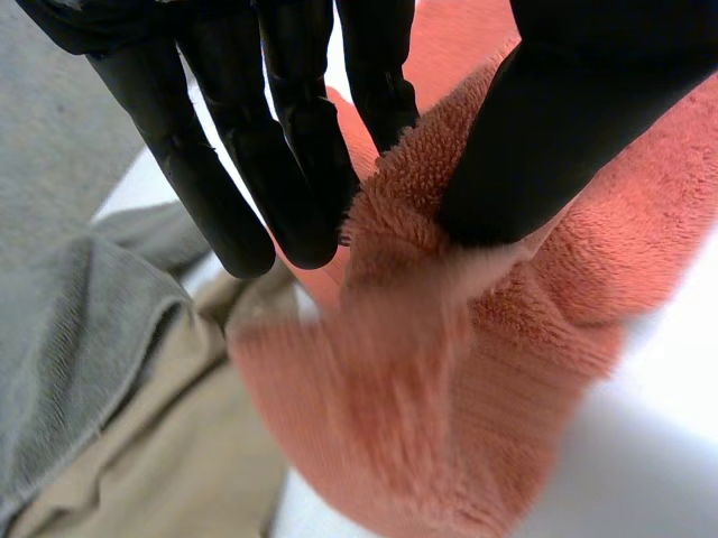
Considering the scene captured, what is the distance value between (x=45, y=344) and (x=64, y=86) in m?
0.377

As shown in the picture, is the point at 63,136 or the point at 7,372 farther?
the point at 63,136

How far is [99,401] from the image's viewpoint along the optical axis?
27.7cm

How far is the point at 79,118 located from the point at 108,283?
33.4 centimetres

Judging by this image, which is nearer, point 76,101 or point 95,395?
point 95,395

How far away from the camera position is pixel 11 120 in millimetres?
487

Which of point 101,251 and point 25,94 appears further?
point 25,94

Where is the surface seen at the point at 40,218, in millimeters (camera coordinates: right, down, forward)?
(-388, -67, 531)

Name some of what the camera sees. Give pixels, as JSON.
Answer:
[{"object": "orange towel", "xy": [449, 371]}]

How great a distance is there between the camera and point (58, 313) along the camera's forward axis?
29.1 centimetres

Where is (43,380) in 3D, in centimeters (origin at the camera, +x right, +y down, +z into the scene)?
(-19.8, 6.8, 27.3)

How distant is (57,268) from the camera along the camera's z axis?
0.313 m

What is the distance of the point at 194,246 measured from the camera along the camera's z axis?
0.333m

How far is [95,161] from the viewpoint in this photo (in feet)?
1.819

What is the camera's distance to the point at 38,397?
27.0cm

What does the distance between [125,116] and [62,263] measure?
324 mm

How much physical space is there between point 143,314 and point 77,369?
0.053 meters

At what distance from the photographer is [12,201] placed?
1.666 ft
